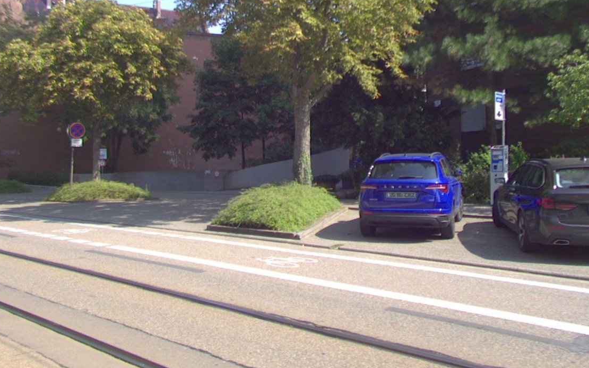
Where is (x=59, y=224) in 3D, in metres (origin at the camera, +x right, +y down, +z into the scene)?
(-6.30, 1.03, 14.21)

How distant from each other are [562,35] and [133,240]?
12.2 m

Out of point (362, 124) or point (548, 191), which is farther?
point (362, 124)

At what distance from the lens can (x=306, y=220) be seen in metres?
11.6

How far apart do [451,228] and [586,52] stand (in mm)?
9676

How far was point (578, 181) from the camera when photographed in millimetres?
7646

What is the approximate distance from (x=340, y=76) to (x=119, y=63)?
1183 cm

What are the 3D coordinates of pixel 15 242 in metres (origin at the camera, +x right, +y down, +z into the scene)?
(-5.56, 1.13, 10.55)

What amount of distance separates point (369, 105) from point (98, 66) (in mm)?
10125

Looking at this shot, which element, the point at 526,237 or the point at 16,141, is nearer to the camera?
the point at 526,237

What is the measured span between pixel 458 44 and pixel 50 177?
2881 centimetres

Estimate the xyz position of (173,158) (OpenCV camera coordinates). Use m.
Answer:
(-10.38, -2.13, 45.24)

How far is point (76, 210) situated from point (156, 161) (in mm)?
26780

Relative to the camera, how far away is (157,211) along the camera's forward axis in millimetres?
16765

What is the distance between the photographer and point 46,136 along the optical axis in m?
41.2

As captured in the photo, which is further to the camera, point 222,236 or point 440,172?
point 222,236

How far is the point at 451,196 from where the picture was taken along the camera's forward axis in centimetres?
967

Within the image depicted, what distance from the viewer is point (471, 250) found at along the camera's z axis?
28.8 ft

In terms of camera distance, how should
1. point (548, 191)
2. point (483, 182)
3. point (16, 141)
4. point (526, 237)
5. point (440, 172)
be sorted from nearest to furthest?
point (548, 191), point (526, 237), point (440, 172), point (483, 182), point (16, 141)

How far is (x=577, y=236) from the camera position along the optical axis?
297 inches

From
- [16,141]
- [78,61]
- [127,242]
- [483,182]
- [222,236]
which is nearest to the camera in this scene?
[127,242]

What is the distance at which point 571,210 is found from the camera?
24.7 ft

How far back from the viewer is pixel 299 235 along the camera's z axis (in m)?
10.1
